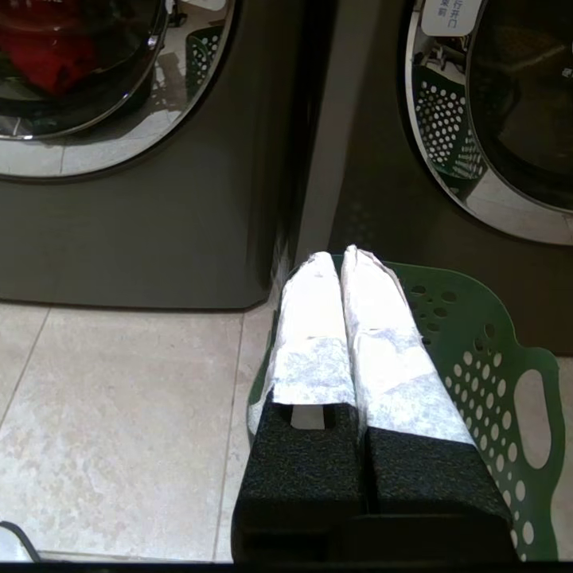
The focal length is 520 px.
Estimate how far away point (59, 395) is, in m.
0.814
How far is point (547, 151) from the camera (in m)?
0.626
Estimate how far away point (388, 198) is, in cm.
70.0
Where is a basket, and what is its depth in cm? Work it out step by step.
Location: (441, 110)
Edges: (421, 137), (468, 123)
Size in the image = √((468 − 421)² + (137 − 123)²) = 49 px
True size ≈ 5.5 cm
Distance from the camera = focal length × true size ÷ size in the image = 520 × 5.5 ÷ 49 = 58.4 cm
